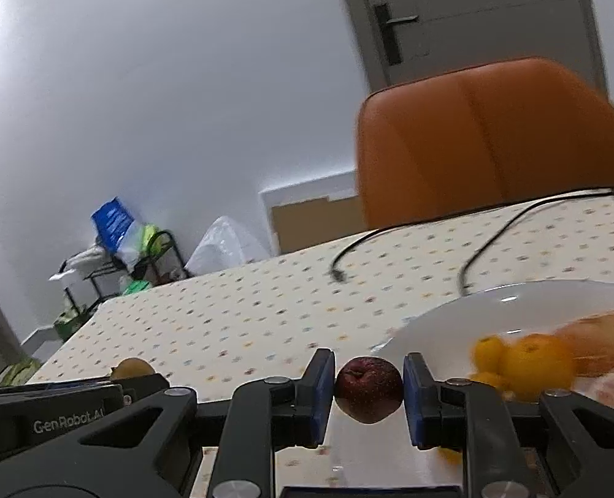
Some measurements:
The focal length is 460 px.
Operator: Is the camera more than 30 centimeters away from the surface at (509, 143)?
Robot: yes
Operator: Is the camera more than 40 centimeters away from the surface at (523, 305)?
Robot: no
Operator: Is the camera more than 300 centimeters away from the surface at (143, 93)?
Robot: no
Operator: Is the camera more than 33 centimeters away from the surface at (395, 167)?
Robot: yes
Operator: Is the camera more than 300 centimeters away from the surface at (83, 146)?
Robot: no
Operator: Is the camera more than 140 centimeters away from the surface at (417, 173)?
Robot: no
